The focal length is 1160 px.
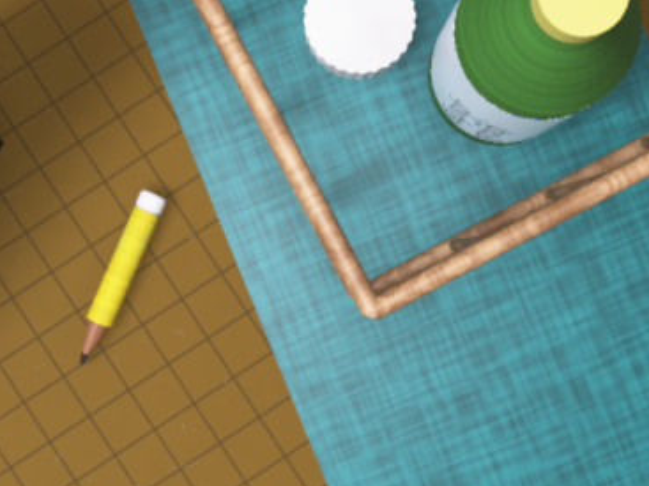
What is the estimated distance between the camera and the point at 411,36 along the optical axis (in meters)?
0.534

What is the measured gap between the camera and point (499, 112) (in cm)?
45.3

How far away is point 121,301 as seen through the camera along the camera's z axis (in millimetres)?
544

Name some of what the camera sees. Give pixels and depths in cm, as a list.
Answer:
- cap [359,20]: 53.4 cm
- marker [122,269]: 54.0 cm
- bottle [534,39]: 40.2 cm

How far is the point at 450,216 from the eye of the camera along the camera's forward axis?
0.553 m

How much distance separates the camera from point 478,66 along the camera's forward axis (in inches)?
16.84

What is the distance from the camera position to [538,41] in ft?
1.316

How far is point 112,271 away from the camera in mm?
541

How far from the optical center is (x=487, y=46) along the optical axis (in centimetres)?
42.0
